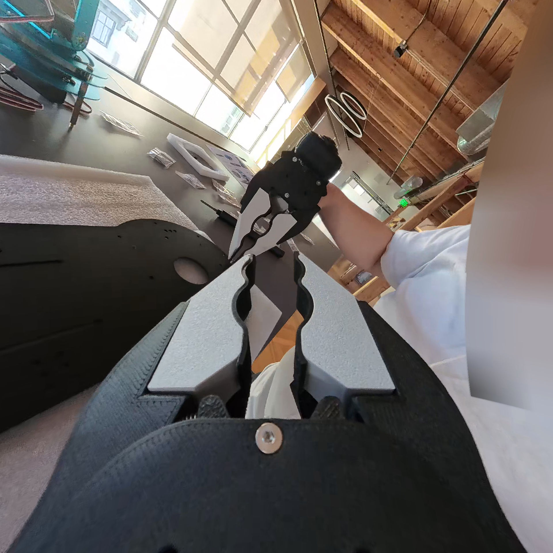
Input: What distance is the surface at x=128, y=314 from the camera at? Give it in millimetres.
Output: 173 mm.
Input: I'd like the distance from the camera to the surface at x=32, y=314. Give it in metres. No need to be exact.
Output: 0.14 m.
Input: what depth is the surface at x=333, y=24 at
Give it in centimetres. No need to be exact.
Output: 432 cm.
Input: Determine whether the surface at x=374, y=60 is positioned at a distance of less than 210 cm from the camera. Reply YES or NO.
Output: NO.
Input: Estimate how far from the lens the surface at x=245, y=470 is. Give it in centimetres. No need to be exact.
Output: 5 cm.
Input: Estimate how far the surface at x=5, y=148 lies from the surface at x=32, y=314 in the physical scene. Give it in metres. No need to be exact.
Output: 0.19 m.
